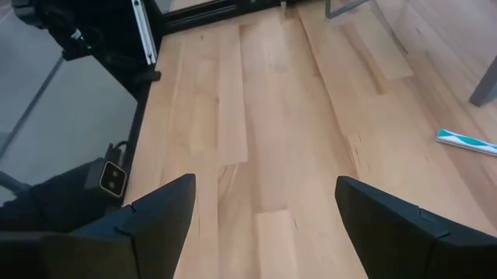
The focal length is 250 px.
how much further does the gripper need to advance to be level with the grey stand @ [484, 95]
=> roughly 0.224m
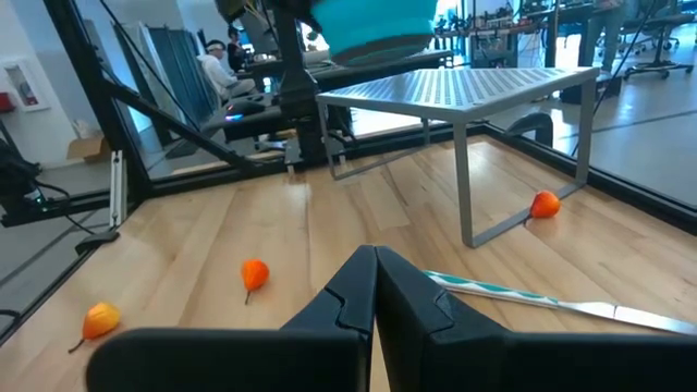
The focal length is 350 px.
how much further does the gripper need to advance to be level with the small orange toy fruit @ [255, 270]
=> roughly 0.235m
